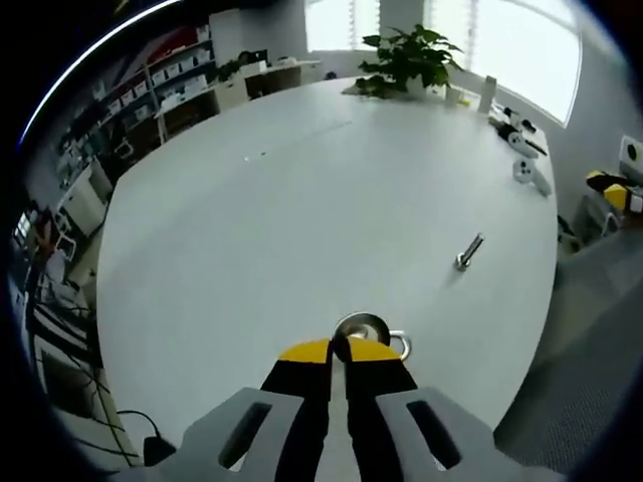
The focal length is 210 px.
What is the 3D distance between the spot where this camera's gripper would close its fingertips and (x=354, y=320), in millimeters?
15

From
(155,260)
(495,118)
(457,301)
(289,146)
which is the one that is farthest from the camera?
(495,118)

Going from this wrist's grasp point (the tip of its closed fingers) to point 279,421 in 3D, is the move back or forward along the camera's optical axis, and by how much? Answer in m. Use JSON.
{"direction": "back", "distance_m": 0.081}

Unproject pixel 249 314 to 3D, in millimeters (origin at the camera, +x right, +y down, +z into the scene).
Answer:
(-93, 77, 211)

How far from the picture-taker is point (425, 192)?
320 mm

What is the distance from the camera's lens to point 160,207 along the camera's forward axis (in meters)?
0.34

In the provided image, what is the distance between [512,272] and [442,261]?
0.12m

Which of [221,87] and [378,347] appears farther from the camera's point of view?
[221,87]

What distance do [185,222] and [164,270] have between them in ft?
0.32

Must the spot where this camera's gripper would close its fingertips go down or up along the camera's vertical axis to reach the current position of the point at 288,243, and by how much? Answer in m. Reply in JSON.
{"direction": "up", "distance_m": 0.052}

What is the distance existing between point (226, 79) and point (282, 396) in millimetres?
3369

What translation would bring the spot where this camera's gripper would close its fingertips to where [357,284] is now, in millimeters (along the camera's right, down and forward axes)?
(27, -6, 106)

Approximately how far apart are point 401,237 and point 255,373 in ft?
0.77

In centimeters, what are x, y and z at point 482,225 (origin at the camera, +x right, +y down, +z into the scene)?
(23.3, -3.0, 27.6)

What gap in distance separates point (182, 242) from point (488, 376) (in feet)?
1.49

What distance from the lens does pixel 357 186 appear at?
33.1cm

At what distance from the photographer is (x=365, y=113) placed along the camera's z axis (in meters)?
0.55

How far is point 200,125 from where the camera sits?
65.5cm

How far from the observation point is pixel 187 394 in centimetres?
14.9

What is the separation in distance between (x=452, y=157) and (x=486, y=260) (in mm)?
276

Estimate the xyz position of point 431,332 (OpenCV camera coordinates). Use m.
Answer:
(0.101, 0.092, 0.192)

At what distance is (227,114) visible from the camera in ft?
2.21

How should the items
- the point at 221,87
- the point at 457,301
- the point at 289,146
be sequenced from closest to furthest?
the point at 457,301 → the point at 289,146 → the point at 221,87

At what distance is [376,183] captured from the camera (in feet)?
1.10

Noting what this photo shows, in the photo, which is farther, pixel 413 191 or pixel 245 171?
pixel 245 171

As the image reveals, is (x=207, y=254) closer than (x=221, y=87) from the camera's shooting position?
Yes

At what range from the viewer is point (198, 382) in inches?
6.30
